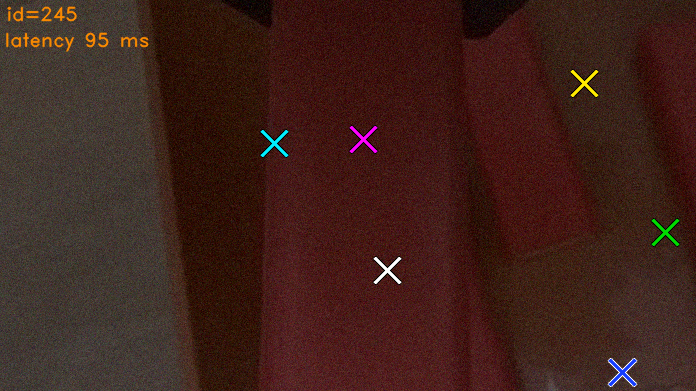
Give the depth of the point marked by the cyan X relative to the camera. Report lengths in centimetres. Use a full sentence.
From the viewpoint of this photo, the point marked by the cyan X is 8.4 cm away.
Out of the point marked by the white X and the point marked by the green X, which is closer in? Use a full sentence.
Looking at the point marked by the white X and the point marked by the green X, what sits nearer the lens is the point marked by the white X.
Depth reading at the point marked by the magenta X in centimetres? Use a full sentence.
The depth of the point marked by the magenta X is 8.2 cm.
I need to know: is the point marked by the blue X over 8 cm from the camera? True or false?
true
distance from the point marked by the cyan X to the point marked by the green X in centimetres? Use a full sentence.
The estimated distance from the point marked by the green X to the point marked by the cyan X is 12.3 cm.
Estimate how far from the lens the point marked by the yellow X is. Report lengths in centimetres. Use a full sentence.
The distance between the lens and the point marked by the yellow X is 18.0 cm.
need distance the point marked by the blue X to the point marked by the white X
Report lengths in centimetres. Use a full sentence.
The point marked by the blue X and the point marked by the white X sit about 11.1 cm from each other.
